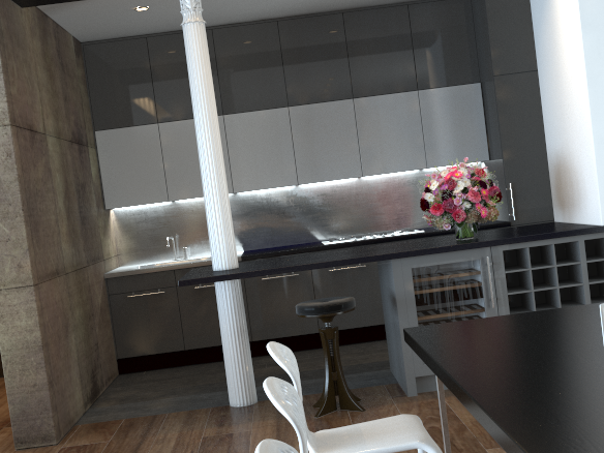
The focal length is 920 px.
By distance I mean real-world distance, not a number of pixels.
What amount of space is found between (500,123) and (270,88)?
2.08 metres

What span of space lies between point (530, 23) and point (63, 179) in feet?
13.7

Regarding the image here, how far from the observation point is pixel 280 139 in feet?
27.6

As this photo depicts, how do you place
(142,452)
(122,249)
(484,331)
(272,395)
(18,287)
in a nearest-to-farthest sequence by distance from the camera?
(272,395) < (484,331) < (142,452) < (18,287) < (122,249)

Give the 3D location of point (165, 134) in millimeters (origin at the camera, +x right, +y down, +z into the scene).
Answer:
(-1243, -835, 8391)

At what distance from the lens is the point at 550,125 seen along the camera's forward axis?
6631mm

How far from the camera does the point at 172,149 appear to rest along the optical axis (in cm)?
840

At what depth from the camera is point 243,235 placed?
28.9ft

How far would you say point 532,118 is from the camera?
8066 millimetres

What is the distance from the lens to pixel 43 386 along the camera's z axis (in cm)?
575

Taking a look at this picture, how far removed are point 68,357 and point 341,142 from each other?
334 centimetres

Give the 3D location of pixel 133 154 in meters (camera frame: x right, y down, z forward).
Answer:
(-1.54, -0.66, 8.39)

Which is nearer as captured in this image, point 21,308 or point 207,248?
point 21,308

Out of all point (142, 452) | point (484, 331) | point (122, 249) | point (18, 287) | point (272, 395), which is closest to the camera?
point (272, 395)

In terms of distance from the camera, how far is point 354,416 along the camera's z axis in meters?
5.55

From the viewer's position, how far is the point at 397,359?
6.21m

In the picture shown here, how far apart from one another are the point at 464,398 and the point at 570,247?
358 cm

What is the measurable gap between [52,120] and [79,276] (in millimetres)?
1196

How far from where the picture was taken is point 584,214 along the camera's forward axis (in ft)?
20.1

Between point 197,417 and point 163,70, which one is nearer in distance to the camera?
point 197,417

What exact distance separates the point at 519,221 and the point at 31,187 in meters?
4.25

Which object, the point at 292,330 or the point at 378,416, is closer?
the point at 378,416

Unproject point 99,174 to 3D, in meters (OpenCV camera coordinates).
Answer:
(-1.85, -0.48, 8.39)
